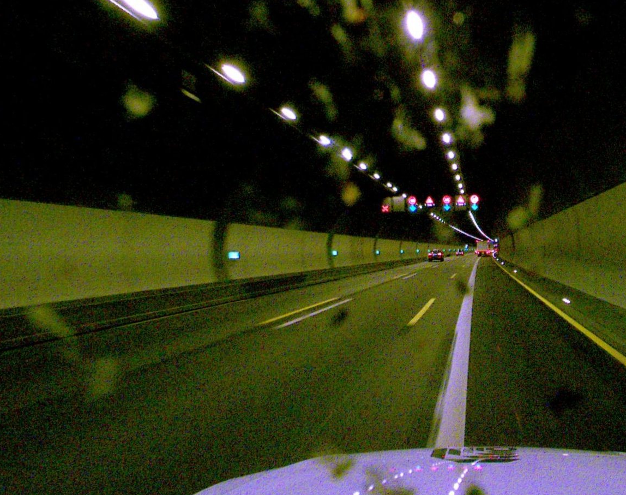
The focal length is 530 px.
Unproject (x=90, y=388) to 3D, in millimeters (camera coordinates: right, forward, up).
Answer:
(-2253, 6690, -1510)

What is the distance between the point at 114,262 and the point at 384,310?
1212 centimetres

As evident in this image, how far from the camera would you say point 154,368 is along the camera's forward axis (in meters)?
7.60

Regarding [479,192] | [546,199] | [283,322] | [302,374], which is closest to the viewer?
[302,374]

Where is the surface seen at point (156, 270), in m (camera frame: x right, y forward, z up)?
(-5.86, 24.20, -0.91)

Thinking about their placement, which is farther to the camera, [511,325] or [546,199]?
[546,199]

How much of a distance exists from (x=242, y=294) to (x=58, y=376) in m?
11.0

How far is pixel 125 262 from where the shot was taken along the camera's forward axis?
2246 centimetres

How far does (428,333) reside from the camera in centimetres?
933

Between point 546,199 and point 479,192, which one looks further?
point 479,192

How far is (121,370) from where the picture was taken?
7501 millimetres

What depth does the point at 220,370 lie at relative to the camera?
7276 mm

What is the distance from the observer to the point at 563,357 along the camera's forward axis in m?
6.69

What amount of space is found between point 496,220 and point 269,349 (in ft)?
196

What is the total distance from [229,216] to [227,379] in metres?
23.4

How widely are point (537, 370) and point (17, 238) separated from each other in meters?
16.1

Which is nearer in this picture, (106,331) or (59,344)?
(59,344)

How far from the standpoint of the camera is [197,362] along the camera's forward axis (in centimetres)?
783

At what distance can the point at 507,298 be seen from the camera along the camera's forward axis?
15.4 metres

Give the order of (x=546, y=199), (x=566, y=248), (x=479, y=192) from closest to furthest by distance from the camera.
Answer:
(x=566, y=248) → (x=546, y=199) → (x=479, y=192)

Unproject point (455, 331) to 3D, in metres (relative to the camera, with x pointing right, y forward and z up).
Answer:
(2.64, 9.46, -1.54)

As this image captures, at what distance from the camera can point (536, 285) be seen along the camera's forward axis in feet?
62.9

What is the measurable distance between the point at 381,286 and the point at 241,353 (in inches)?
559
